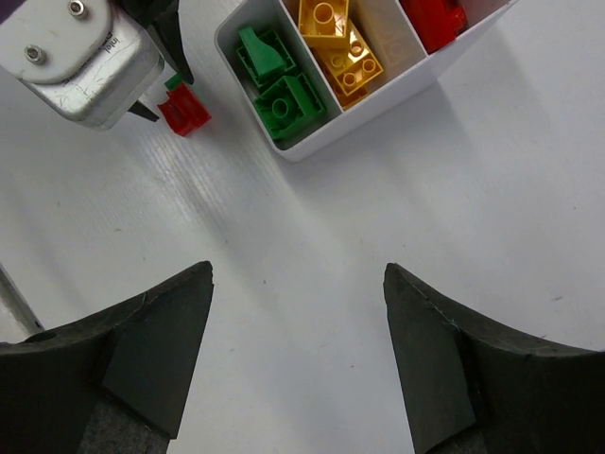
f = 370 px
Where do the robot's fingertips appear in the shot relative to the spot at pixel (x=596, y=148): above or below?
below
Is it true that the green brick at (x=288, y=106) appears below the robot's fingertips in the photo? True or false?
false
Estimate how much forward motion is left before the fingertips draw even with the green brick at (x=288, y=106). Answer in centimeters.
about 14.6 cm
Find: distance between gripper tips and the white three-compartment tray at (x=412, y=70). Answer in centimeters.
about 12.9 cm
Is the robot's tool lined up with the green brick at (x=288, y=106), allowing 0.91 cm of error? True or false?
false
